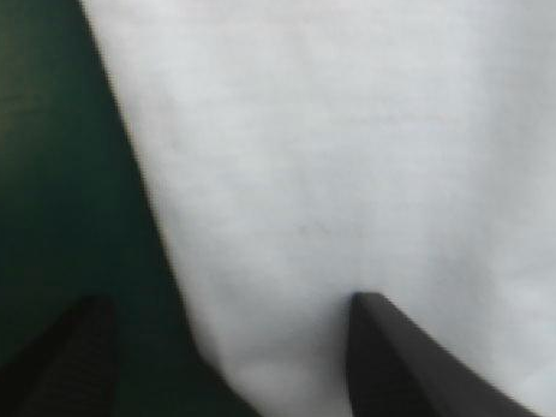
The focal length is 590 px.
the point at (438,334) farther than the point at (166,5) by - 0.032m
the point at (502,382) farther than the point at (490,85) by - 0.023m
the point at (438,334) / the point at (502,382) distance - 0.018m
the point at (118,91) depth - 0.098m
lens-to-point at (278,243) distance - 0.113m
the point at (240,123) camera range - 0.103m
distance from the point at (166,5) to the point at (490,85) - 0.057m
